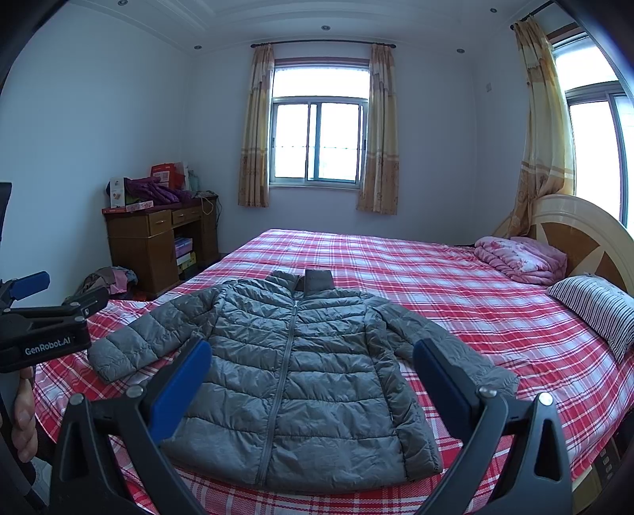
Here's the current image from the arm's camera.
What's farther from the viewpoint: the surface at (197, 172) or the surface at (229, 428)?
The surface at (197, 172)

I'd like the distance from the camera to the surface at (115, 190). In feet, please.
4.6 feet

What's the length of the vector from the surface at (115, 190) to the surface at (102, 270) (feet)?
2.1 feet

Find the depth of the surface at (159, 222). In feet, please.
5.1 feet

Along the viewing direction, how far away is the surface at (468, 237) (feet)?
7.2 feet

